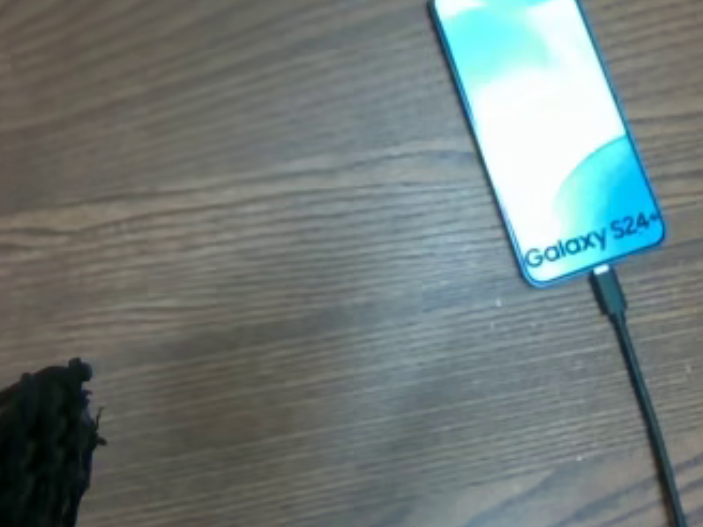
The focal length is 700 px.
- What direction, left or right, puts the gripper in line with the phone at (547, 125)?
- right
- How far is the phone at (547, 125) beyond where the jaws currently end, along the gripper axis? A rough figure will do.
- 25 centimeters
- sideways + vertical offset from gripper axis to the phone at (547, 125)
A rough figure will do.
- 6 centimeters to the right, 6 centimeters down
